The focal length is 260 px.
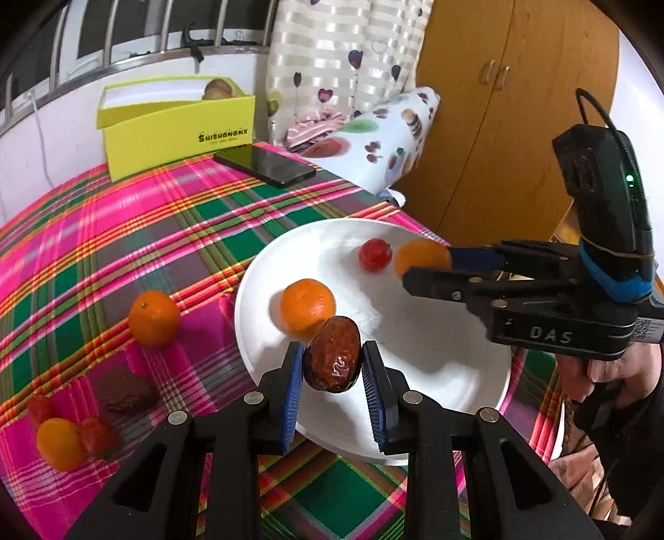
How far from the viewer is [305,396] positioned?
0.422ft

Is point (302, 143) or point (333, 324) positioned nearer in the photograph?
point (333, 324)

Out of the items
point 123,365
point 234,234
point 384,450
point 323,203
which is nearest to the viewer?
point 384,450

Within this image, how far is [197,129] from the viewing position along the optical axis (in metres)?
0.32

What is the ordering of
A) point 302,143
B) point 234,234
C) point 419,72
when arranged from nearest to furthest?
point 234,234, point 302,143, point 419,72

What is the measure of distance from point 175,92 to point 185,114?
13.4 centimetres

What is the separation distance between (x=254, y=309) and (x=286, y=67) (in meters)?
0.63

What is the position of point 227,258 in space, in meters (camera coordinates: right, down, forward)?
(-0.087, -0.020, 0.201)

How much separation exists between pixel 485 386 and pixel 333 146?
0.48m

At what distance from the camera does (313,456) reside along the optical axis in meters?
0.11

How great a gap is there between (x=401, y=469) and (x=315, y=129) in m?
0.72

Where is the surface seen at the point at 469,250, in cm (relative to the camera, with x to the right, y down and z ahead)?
(9.9, -2.3, 16.5)

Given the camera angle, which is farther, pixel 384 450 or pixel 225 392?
pixel 225 392

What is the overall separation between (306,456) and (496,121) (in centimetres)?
95.3

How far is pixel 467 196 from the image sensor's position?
79.5 centimetres

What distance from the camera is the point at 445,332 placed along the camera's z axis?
0.594ft

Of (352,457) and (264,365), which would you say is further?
(264,365)

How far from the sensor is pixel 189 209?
242 mm

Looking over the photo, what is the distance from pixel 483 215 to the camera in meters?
0.78

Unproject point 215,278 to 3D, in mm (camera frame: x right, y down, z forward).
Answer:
(-90, -3, 184)

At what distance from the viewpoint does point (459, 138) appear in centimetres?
70.9

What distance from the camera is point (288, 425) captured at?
7.2 cm

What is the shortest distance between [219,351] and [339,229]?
0.449 ft
